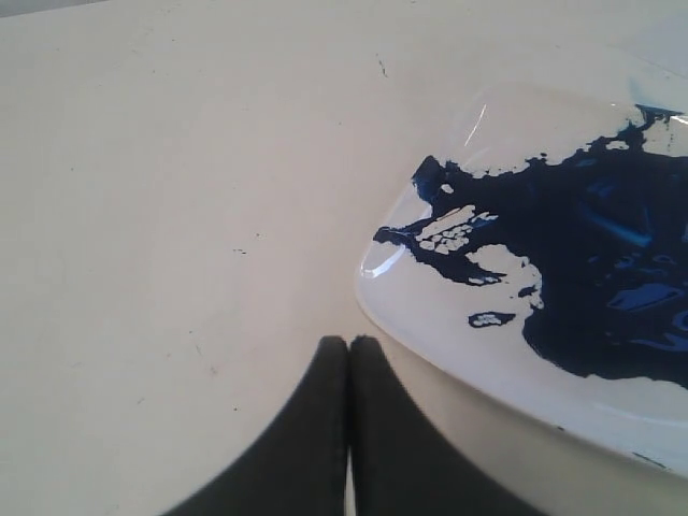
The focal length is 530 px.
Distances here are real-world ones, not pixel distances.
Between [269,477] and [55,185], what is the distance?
384 millimetres

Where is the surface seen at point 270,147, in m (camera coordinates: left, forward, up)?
(0.054, 0.397, 0.065)

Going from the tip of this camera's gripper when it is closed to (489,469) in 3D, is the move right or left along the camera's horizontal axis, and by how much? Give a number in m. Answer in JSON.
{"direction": "right", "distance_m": 0.061}

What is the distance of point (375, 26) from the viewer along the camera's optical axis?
520 mm

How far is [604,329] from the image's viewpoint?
258mm

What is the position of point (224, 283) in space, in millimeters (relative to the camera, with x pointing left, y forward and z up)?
(69, 308, -29)

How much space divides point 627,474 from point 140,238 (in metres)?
0.29

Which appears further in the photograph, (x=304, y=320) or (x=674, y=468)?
(x=304, y=320)

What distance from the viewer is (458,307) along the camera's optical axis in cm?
27.5

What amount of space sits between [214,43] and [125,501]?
16.85 inches

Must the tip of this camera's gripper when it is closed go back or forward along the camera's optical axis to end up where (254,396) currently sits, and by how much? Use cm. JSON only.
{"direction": "forward", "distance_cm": 13.7}

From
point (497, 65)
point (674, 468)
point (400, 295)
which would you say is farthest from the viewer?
point (497, 65)

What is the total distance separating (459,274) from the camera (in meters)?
0.29

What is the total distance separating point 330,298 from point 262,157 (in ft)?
0.47

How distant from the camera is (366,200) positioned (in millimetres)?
346

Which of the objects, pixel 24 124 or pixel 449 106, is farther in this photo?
pixel 24 124

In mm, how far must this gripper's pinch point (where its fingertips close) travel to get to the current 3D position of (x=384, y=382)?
27

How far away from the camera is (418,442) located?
0.250ft

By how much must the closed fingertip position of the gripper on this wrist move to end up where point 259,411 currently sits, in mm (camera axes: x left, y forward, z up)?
(41, 132, -52)

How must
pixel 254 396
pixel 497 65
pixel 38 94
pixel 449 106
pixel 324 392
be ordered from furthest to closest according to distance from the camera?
pixel 38 94 > pixel 497 65 > pixel 449 106 > pixel 254 396 > pixel 324 392

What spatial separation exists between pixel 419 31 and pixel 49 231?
1.178 feet

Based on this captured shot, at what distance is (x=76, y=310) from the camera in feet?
1.00

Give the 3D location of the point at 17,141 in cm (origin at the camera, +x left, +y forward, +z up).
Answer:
(26.5, 43.6, 7.6)

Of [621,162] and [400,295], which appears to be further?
[621,162]

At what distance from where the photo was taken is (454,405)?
0.24 meters

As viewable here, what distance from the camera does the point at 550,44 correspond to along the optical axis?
461 millimetres

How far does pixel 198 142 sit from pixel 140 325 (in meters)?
0.17
